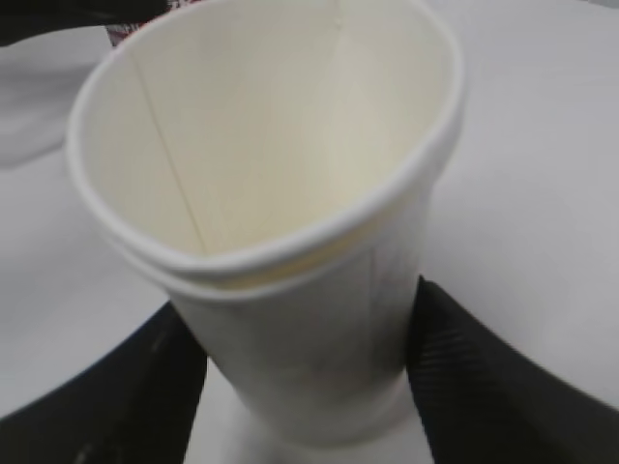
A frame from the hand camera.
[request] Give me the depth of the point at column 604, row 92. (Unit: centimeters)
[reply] Roughly 26.8cm.
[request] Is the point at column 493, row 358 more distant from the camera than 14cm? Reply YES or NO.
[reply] NO
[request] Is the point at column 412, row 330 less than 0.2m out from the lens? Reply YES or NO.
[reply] YES
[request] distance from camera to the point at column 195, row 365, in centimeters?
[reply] It's about 10.6cm away.
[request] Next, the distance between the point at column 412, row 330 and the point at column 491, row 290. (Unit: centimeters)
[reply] About 7.4cm.
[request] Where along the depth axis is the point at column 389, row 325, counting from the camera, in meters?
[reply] Maybe 0.097m.
